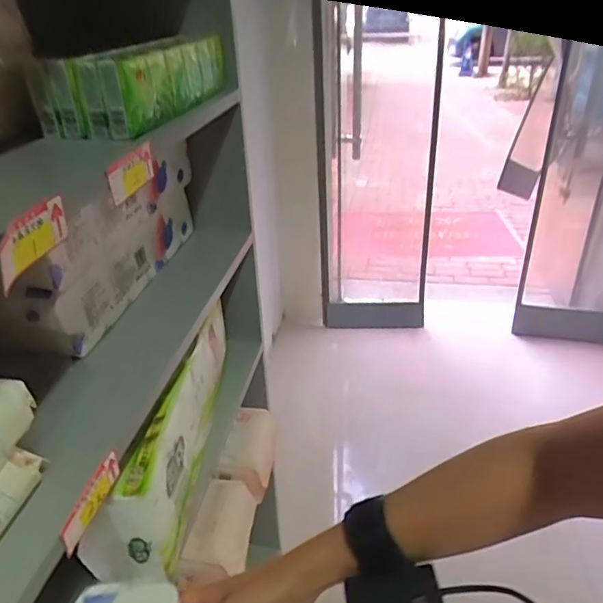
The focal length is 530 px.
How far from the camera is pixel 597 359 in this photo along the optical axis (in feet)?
8.063

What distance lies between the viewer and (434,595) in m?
0.392

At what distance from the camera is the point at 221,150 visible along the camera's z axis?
858 mm

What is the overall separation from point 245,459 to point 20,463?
0.656 m

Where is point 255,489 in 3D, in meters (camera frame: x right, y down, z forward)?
(-0.087, 0.352, 0.993)

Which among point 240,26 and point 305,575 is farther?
point 240,26

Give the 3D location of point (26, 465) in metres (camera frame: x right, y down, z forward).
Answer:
(-0.231, 0.138, 0.445)

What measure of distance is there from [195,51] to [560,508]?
0.690 metres

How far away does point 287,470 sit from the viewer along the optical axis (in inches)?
70.38

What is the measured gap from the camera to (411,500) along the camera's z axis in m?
0.422

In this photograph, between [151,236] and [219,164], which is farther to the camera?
[219,164]

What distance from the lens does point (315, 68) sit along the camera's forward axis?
2.015 m

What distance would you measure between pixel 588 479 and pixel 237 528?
69.8cm

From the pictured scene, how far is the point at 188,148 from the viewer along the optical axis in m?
0.891

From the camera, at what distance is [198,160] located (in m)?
0.894

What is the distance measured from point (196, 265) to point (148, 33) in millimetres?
362

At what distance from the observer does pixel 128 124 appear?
1.782 ft

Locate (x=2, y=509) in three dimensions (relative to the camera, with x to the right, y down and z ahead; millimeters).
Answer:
(-229, 160, 406)

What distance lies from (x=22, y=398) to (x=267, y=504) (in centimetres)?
110.4

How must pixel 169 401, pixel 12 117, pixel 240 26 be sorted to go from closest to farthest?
1. pixel 12 117
2. pixel 169 401
3. pixel 240 26

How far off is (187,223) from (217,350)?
0.229 metres

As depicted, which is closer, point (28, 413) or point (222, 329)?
point (28, 413)

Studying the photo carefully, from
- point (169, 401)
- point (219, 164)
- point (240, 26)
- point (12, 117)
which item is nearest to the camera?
point (12, 117)
